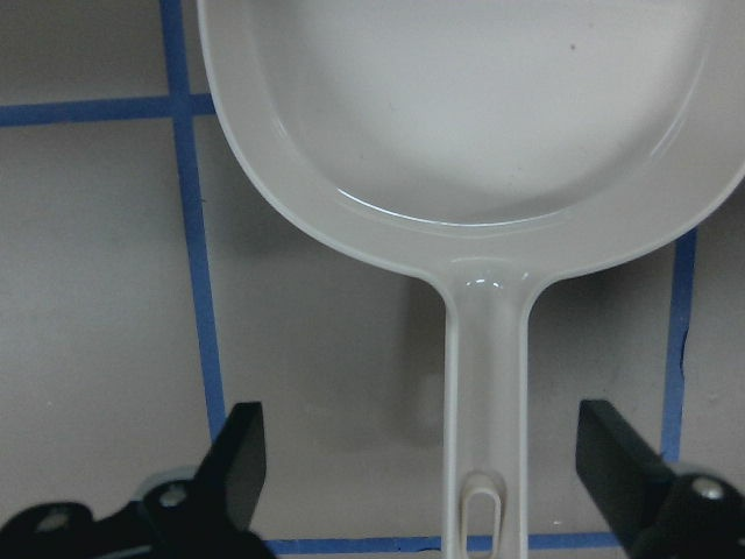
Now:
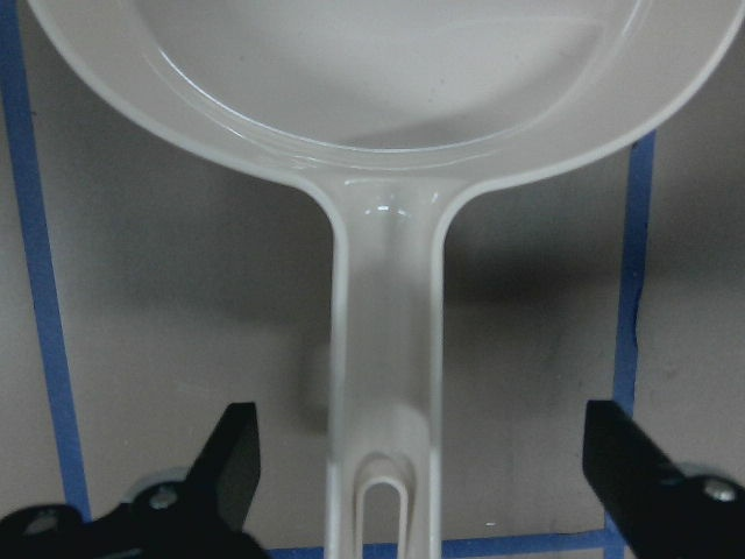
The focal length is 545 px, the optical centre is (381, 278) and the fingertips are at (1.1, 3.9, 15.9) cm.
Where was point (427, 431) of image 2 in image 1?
[517, 453]
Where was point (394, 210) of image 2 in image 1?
[489, 282]
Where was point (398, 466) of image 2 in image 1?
[493, 479]
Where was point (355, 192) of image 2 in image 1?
[459, 268]
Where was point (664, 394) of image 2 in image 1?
[708, 418]
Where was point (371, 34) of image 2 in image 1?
[462, 134]
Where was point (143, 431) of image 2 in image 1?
[278, 443]
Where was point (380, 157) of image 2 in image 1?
[472, 231]
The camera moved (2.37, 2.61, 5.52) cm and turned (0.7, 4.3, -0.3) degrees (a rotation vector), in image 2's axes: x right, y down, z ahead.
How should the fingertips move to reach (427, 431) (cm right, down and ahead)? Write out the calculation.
Match in image 1: (517, 453)
Lens distortion: small
Corrected for the turn = (517, 453) rotated by (-0.7, -4.3, 0.3) degrees = (474, 458)
Shift in x = 474 - 427 = 47 px
Pixels from centre = 474 - 381 = 93 px
Depth = (focal length × move right - pixels from centre × move ahead) / shift = (545 × 2.37 - 93 × 5.52) / 47 = (1291.65 - 513.36) / 47 = 778.29 / 47 = 16.6 cm
Right of the camera = (x - centre x) × depth / focal length = (427 - 381) × 16.6 / 545 = 1.4 cm
Down from the camera = (y - centre y) × depth / focal length = (431 - 278) × 16.6 / 545 = 4.7 cm
Offset = (right, down, depth) - fingertips = (1.4, 4.7, 16.6) - (1.1, 3.9, 15.9) = (0.3, 0.8, 0.7) cm
Between the fingers? yes
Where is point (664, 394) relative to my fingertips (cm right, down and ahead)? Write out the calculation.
Match in image 1: (708, 418)
Lens distortion: small
Corrected for the turn = (708, 418) rotated by (-0.7, -4.3, 0.3) degrees = (655, 421)
Shift in y = 421 - 394 = 27 px
Pixels from centre = 421 - 278 = 143 px
Depth = (focal length × move down - pixels from centre × move ahead) / shift = (545 × 2.61 - 143 × 5.52) / 27 = (1422.45 - 789.36) / 27 = 633.09 / 27 = 23.4 cm
Right of the camera = (x - centre x) × depth / focal length = (664 - 381) × 23.4 / 545 = 12.2 cm
Down from the camera = (y - centre y) × depth / focal length = (394 - 278) × 23.4 / 545 = 5.0 cm
Offset = (right, down, depth) - fingertips = (12.2, 5.0, 23.4) - (1.1, 3.9, 15.9) = (11.1, 1.1, 7.5) cm
Between the fingers? no
